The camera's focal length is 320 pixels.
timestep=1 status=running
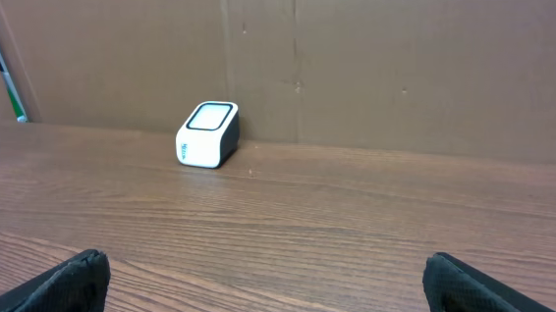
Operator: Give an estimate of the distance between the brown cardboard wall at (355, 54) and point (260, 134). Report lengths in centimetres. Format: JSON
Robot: {"estimate_cm": 25.3}
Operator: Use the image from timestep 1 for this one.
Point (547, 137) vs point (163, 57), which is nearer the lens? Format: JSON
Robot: {"estimate": "point (547, 137)"}
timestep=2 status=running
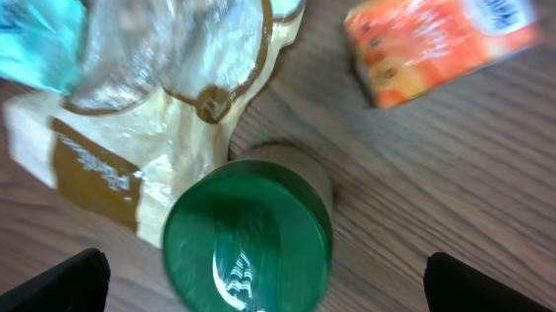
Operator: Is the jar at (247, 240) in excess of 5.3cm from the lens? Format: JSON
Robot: {"estimate": true}
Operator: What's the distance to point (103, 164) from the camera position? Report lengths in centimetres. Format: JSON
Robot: {"estimate_cm": 18.4}
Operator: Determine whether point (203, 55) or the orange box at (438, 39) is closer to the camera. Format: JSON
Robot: {"estimate": "orange box at (438, 39)"}
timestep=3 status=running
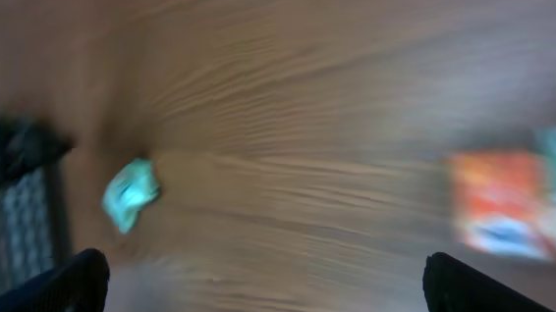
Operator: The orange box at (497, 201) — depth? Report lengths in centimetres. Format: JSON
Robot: {"estimate_cm": 23.8}
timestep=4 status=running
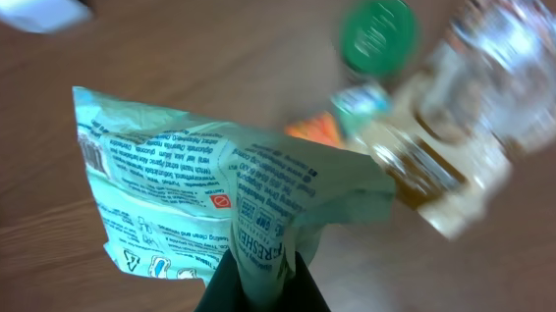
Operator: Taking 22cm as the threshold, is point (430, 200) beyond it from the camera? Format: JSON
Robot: {"estimate": true}
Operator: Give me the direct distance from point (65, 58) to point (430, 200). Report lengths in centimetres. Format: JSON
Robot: {"estimate_cm": 50.2}
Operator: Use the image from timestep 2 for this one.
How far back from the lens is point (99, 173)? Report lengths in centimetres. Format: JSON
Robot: {"estimate_cm": 18.8}
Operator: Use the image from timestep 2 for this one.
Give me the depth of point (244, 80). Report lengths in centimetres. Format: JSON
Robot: {"estimate_cm": 18.3}
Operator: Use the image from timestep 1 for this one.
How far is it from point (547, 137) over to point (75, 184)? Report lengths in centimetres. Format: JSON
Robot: {"estimate_cm": 79.5}
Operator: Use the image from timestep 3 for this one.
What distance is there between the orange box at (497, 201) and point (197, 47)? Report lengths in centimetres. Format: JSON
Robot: {"estimate_cm": 37.5}
